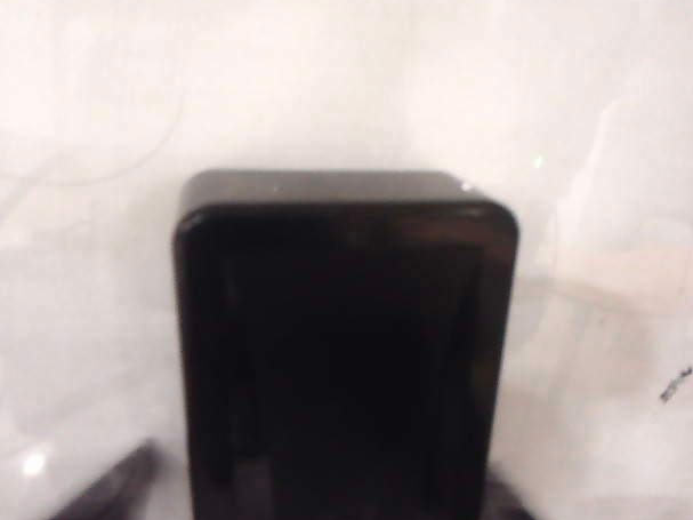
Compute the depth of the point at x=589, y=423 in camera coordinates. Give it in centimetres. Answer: 12.5
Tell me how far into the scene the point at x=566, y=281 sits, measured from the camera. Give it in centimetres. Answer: 11.1
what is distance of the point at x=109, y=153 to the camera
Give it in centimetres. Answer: 9.1
